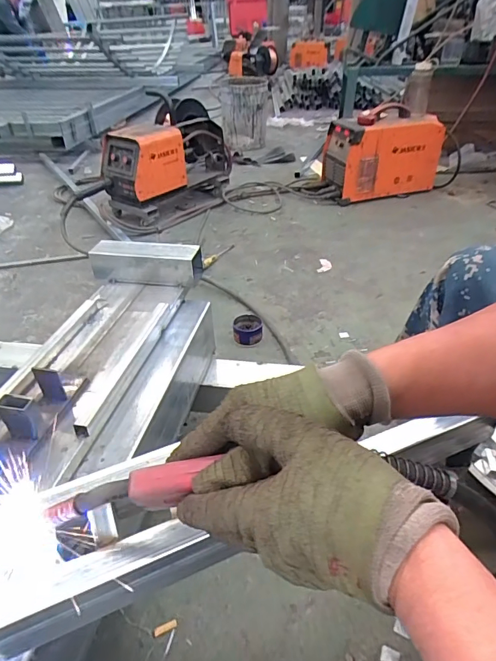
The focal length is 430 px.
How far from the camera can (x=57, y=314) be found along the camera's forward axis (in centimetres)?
122.5

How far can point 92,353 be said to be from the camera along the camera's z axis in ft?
2.131

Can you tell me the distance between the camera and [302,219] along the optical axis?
67.05 inches

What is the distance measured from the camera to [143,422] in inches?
22.64

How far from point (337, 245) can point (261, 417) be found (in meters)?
1.348

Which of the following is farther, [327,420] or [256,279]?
[256,279]

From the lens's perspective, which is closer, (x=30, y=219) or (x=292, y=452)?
(x=292, y=452)

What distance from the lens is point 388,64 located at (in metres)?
2.234

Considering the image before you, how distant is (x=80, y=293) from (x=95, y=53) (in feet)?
5.651

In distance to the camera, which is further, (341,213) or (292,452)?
(341,213)

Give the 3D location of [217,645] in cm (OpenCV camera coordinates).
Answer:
(-4.2, 44.0, 60.5)

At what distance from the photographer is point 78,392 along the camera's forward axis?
579 mm

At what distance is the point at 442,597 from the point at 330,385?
0.474ft

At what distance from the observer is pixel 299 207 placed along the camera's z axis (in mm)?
1800

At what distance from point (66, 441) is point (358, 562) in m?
0.404

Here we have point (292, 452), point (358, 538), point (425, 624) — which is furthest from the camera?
point (292, 452)

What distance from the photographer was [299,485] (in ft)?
0.760

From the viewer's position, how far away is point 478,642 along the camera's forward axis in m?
0.170

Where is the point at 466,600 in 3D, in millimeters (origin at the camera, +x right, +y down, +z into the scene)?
(91, 113, 181)

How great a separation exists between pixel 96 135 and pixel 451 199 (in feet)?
5.695

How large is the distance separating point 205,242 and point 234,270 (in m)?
0.211

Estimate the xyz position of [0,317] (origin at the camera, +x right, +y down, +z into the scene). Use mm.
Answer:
(-685, -35, 1197)

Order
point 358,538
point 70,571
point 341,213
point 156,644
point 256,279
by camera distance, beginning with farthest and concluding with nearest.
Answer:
point 341,213, point 256,279, point 156,644, point 70,571, point 358,538
